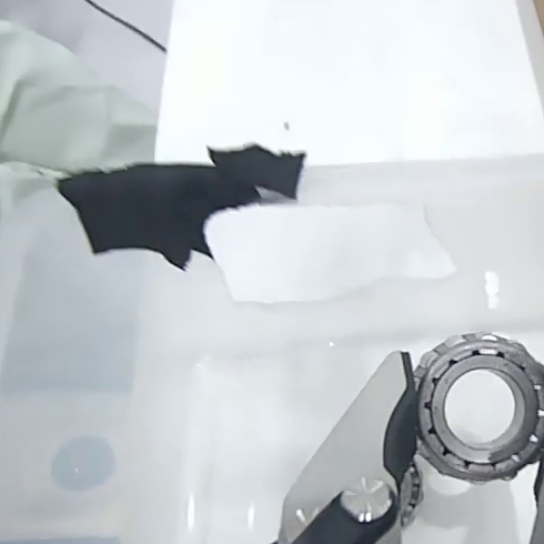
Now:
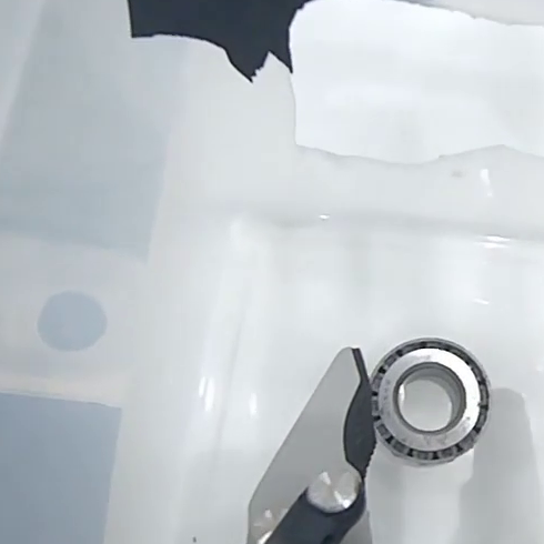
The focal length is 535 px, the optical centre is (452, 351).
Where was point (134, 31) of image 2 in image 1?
[95, 251]
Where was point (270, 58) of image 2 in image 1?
[193, 253]
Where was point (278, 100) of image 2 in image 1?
[212, 274]
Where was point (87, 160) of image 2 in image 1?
[69, 349]
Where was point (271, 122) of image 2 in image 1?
[212, 288]
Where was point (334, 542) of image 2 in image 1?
on the gripper
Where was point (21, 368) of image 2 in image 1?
[31, 514]
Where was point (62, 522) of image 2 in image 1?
out of view
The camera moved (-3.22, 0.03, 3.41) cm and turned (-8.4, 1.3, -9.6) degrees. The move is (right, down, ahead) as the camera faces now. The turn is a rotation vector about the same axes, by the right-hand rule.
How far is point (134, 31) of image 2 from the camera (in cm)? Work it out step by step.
Match in image 1: (95, 251)
Lens distortion: too large to triangulate
Depth: about 11.2 cm
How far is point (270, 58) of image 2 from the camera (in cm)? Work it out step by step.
Match in image 1: (193, 253)
Lens distortion: small
Without the rotation = (193, 253) rotated by (8.4, -1.3, 9.6) degrees = (194, 122)
Disparity in x = 194 - 270 = -76 px
Pixels from centre = 194 - 452 = -258 px
Depth = (focal length * move right - pixels from centre * move ahead) / disparity = (535 * (-3.22) - (-258) * 3.41) / (-76) = (-1722.7 - (-879.78)) / (-76) = -842.92 / (-76) = 11.1 cm
